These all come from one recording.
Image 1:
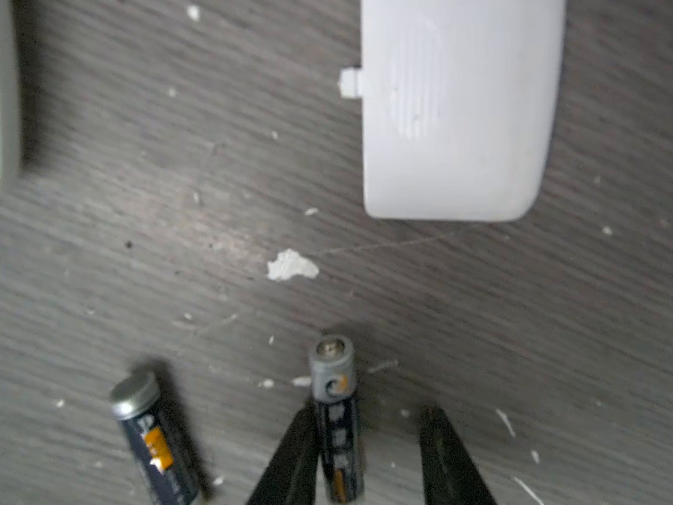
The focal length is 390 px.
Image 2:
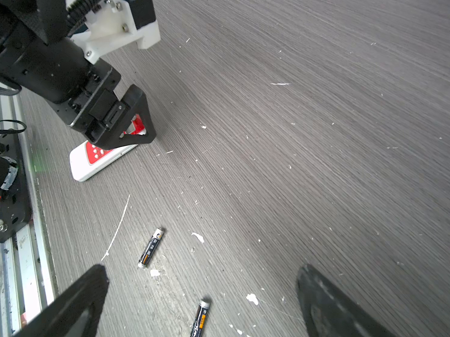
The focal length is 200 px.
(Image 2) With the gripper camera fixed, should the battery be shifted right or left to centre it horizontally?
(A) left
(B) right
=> (B)
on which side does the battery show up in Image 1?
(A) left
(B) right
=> (A)
